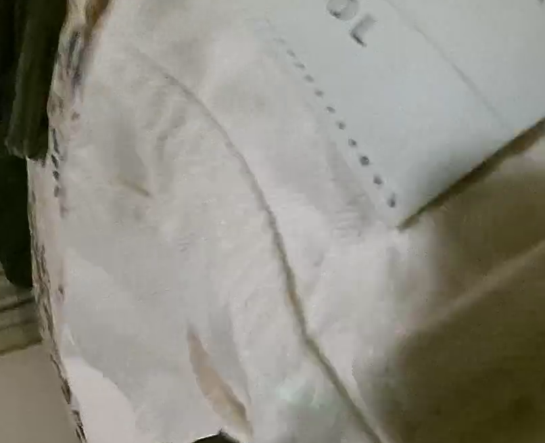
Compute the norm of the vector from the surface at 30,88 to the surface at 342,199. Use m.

0.46 m.

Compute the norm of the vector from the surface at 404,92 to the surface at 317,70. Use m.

0.03 m.

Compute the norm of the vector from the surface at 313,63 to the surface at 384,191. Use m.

0.04 m.

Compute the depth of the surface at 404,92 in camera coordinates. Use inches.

3 in.

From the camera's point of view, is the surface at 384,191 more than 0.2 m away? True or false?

False.

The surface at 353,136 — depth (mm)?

91 mm.

